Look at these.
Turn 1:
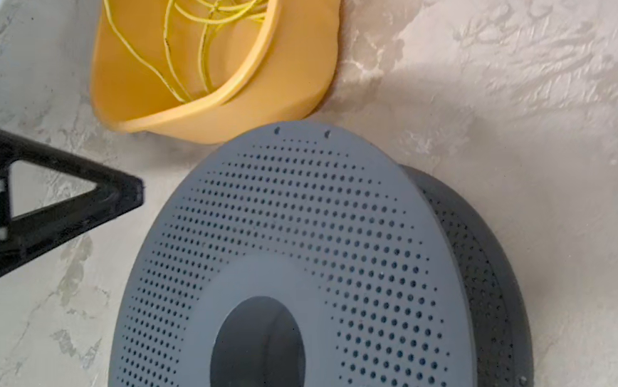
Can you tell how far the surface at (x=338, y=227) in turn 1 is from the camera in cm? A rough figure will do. Roughly 19 cm.
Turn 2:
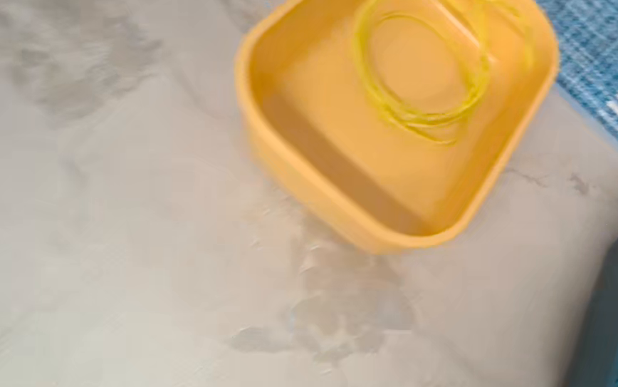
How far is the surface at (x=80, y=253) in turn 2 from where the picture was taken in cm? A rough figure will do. About 30 cm.
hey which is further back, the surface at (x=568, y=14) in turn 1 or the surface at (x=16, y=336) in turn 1 It's the surface at (x=16, y=336) in turn 1.
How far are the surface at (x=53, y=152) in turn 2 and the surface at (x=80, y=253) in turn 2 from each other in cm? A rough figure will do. Straight line: 6 cm.
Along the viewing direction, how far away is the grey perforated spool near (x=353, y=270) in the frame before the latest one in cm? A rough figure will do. Roughly 19 cm from the viewpoint.
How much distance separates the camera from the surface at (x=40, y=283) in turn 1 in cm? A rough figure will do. Somewhere near 50 cm.
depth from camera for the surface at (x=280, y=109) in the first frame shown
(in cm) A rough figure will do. 29 cm.
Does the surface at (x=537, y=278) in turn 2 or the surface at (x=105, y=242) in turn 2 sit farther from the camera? The surface at (x=537, y=278) in turn 2 is farther.
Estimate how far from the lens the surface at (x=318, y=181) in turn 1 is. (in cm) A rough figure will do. Close to 21 cm.
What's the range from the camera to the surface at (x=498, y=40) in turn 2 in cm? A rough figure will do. About 40 cm.
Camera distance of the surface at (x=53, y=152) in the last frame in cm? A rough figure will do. About 32 cm from the camera.
